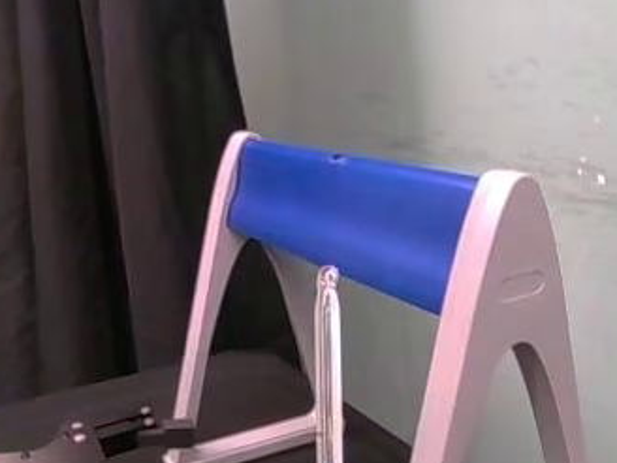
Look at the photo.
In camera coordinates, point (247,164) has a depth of 22 in.
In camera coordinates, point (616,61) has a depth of 28 in.
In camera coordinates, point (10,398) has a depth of 46 in.
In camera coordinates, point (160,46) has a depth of 39 in.
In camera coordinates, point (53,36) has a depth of 40 in.
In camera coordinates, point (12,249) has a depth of 44 in.
